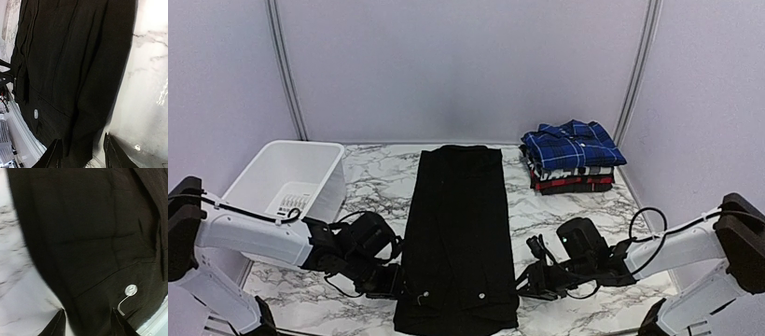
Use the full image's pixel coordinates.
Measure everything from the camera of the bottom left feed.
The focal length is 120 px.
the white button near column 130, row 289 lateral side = right
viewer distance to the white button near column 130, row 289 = 0.125 meters
